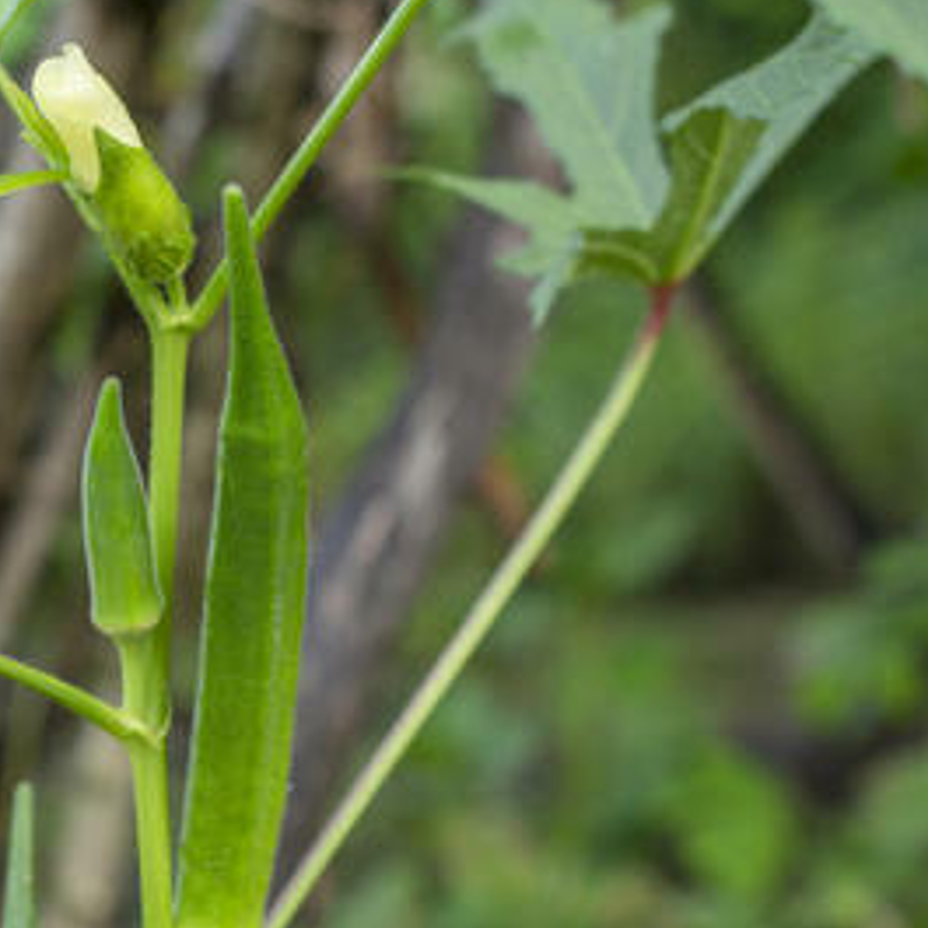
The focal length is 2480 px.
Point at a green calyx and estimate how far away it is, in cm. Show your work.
Pixel: (141, 211)
Edge pixels: (103, 131), (169, 281)
Size in the image = sqrt((169 - 103)**2 + (281 - 131)**2) = 164 px
Real size ~ 2.8 cm
Distance = focal length * real size / size in the image = 2480 * 2.8 / 164 = 42.3 cm
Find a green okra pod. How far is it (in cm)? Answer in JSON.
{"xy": [246, 628], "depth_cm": 46.2}
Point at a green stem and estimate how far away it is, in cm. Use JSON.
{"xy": [442, 674], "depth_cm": 49.8}
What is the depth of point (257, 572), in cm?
45.7
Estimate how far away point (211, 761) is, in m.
0.463
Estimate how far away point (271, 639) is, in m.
0.462
